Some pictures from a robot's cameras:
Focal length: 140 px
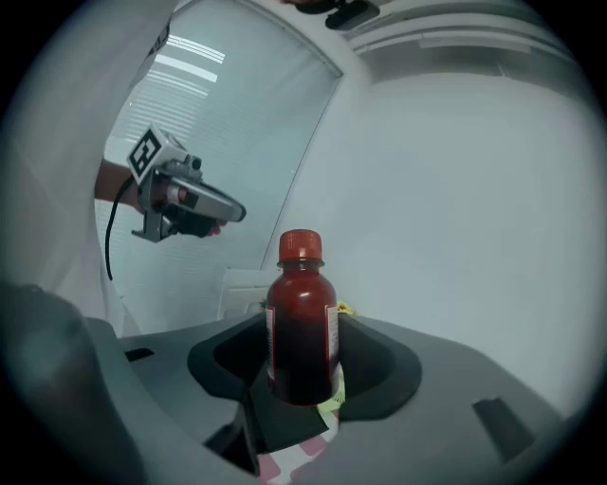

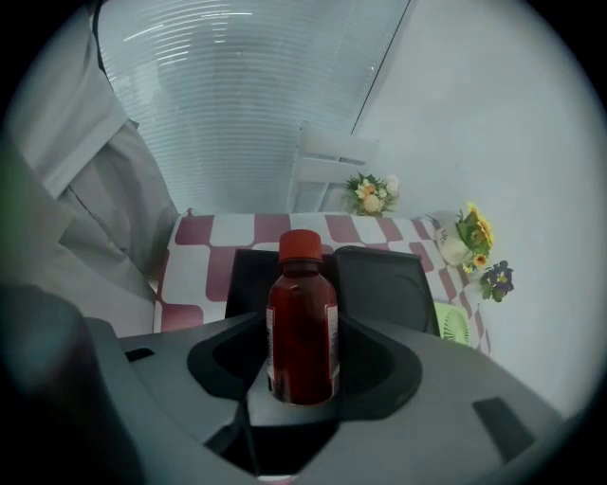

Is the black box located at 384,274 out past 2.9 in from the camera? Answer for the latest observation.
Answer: yep
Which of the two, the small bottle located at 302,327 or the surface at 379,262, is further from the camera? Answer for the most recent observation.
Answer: That would be the surface at 379,262.
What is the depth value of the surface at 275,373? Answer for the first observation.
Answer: The surface at 275,373 sits about 3 in away.
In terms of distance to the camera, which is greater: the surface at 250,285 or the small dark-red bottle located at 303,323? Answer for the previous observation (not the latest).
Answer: The surface at 250,285 is further.
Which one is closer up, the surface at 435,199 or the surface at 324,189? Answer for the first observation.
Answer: Pretty sure it's the surface at 435,199.
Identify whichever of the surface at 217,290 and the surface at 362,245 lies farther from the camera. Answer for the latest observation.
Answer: The surface at 362,245 sits farther back.
